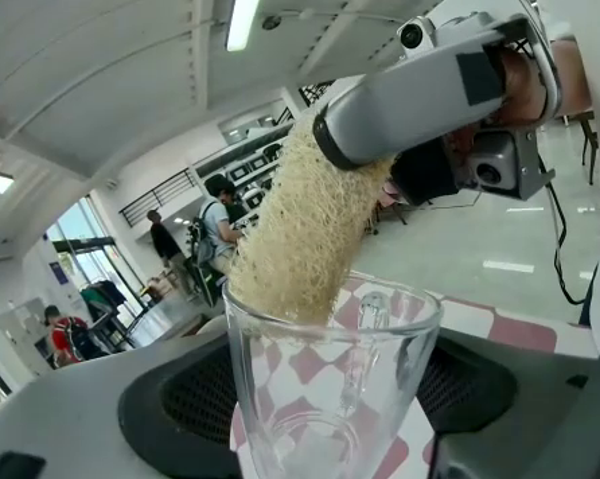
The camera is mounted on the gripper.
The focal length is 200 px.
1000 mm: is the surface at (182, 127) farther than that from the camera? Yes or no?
Yes

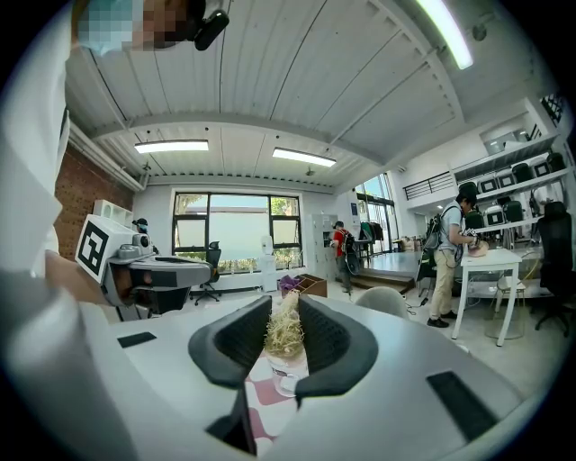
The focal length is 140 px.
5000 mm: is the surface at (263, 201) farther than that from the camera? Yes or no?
No

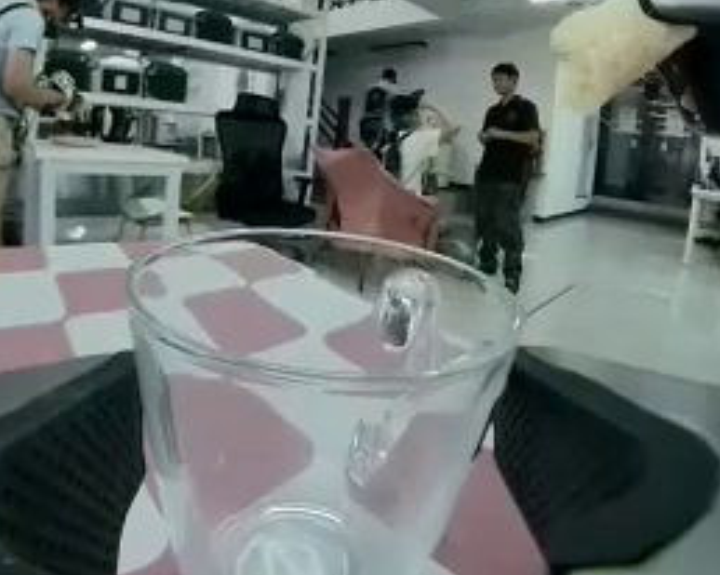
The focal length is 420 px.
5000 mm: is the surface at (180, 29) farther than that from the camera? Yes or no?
No

